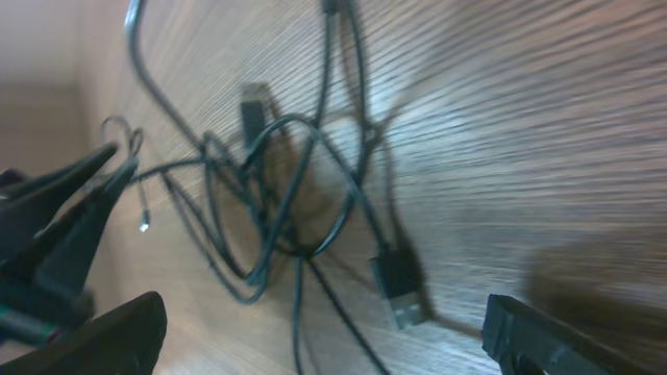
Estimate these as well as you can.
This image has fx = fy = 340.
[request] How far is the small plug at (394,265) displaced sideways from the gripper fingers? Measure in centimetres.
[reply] 2.4 cm to the right, more or less.
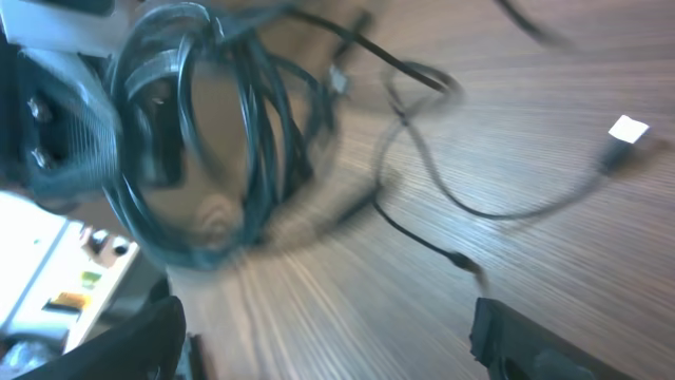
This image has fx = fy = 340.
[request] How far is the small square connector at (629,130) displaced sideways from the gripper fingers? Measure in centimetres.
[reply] 19.2 cm to the right, more or less.
